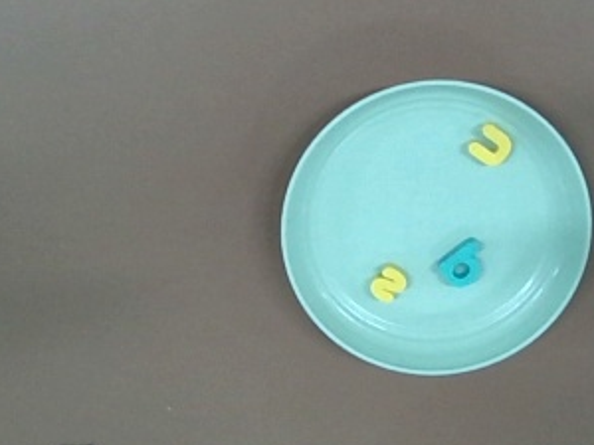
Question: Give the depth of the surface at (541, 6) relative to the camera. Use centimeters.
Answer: 45.5 cm

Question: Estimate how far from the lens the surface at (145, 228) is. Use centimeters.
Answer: 52.5 cm

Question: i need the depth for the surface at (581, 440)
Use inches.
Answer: 21.5 in

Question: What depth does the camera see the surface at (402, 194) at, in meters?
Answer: 0.498 m

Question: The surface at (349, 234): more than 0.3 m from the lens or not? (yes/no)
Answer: yes

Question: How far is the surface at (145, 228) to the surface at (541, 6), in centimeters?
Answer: 29.4 cm

